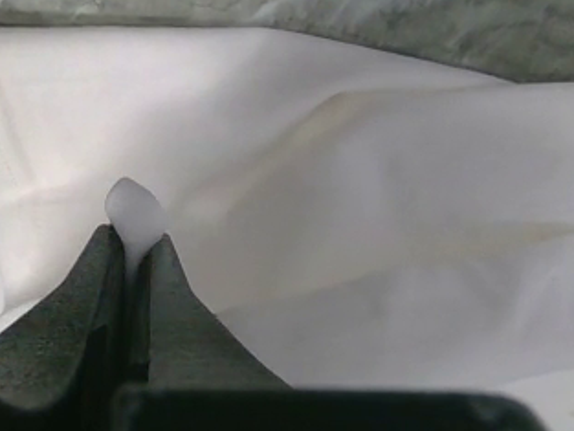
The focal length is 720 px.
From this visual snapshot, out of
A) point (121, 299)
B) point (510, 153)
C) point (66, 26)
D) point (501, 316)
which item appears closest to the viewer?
point (121, 299)

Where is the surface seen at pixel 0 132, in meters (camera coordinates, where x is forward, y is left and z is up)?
(0.211, 0.088, 0.025)

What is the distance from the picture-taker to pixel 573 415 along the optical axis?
26.2 cm

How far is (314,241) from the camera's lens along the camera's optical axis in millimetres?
232

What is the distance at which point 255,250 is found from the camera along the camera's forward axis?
23.4cm

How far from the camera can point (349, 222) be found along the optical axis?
229 mm

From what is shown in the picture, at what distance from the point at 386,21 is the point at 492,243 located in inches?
3.08

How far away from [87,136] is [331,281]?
3.59 inches

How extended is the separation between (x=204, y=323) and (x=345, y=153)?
0.131 m

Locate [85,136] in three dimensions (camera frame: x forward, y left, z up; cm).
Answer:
(21.4, 6.2, 2.4)

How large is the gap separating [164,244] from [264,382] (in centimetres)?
5.4

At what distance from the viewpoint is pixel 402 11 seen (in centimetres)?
20.2

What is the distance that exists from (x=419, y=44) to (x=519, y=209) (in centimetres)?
6.1

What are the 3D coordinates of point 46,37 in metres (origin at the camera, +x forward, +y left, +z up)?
(0.199, 0.070, 0.052)

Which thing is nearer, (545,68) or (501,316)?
(545,68)

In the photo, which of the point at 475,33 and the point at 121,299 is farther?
the point at 475,33

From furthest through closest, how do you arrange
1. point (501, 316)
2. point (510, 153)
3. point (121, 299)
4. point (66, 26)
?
point (501, 316) > point (510, 153) > point (66, 26) > point (121, 299)

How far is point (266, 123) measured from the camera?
0.707 feet

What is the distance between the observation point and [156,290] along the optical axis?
10.7 cm

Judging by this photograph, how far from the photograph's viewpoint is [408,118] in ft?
0.708

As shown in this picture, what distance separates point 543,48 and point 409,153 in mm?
46

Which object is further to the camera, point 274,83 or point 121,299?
point 274,83

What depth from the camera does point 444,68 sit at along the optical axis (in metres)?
0.210
